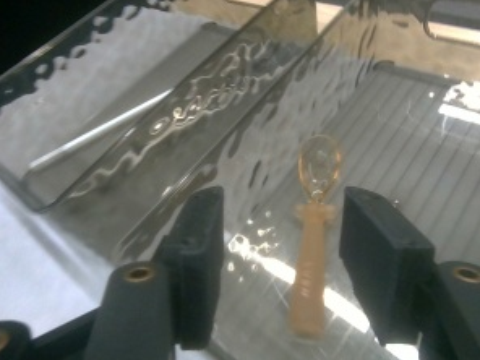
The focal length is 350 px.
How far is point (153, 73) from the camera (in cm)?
36.1
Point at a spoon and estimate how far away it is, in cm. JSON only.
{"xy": [318, 154], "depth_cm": 25.6}
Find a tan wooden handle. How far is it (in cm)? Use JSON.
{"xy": [307, 307], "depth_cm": 18.7}
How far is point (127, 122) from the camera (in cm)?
32.2
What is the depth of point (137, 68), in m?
0.356
